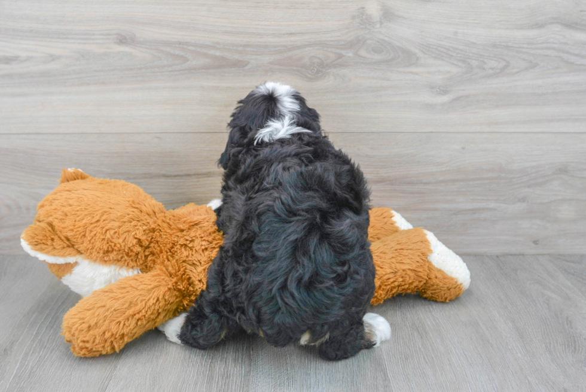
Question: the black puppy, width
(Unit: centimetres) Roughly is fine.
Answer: 14 centimetres

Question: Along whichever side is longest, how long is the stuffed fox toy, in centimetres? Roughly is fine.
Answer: 51 centimetres

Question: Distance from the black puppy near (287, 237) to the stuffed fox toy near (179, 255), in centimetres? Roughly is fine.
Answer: 16 centimetres

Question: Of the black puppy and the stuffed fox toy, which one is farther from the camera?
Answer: the stuffed fox toy

